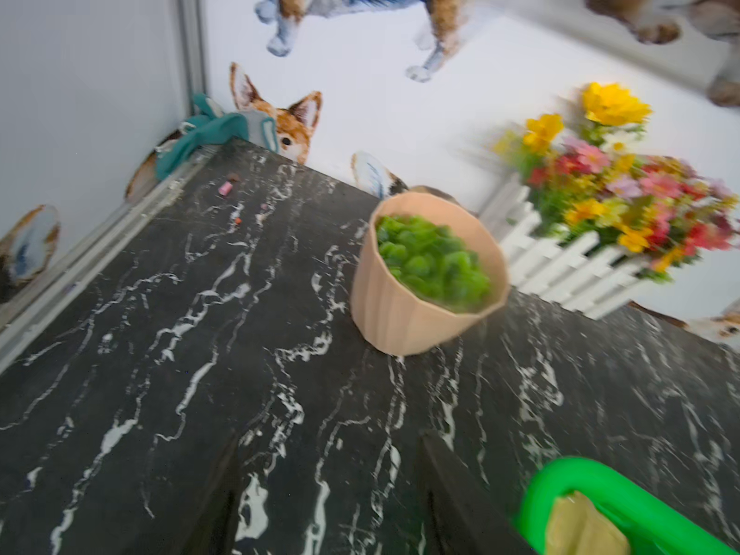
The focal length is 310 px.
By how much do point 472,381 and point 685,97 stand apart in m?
0.369

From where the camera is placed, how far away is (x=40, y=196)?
0.280 metres

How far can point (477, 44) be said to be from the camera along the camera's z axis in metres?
0.375

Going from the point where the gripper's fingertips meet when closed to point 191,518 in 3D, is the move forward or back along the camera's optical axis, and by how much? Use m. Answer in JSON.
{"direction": "back", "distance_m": 0.034}

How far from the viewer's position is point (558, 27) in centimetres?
35.3

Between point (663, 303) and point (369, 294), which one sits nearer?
point (369, 294)

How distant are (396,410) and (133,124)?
1.529 feet

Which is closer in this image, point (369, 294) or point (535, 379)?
point (369, 294)

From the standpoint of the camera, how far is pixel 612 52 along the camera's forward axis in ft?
1.186

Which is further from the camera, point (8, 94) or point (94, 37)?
point (94, 37)

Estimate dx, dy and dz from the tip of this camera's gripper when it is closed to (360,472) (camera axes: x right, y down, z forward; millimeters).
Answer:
(1, 116, 188)

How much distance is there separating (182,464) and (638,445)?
1.608 ft

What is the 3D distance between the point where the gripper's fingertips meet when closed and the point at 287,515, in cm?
20.8

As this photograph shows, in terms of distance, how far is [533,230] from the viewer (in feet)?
1.359

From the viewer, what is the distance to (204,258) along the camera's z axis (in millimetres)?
345

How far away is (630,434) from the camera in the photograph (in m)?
0.409

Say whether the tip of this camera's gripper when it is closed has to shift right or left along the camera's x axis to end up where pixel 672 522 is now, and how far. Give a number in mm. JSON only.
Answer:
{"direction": "right", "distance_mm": 222}

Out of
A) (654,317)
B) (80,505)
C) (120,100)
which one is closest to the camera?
(80,505)

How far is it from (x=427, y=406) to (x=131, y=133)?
48.8cm

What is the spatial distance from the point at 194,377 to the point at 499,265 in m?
0.307

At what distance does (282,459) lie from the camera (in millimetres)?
266

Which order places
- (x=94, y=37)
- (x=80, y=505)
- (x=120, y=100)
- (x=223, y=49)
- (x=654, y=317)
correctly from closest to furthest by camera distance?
(x=80, y=505) → (x=94, y=37) → (x=120, y=100) → (x=223, y=49) → (x=654, y=317)

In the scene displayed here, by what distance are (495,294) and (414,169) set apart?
0.877 ft

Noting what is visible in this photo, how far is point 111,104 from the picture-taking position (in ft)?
1.076

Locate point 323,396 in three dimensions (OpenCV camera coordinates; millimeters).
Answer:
(-48, 111, 308)

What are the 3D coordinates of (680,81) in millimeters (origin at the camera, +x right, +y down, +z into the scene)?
(325, -195, 369)

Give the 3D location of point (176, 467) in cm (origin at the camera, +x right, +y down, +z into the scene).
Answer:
(-15.7, 14.4, 23.6)
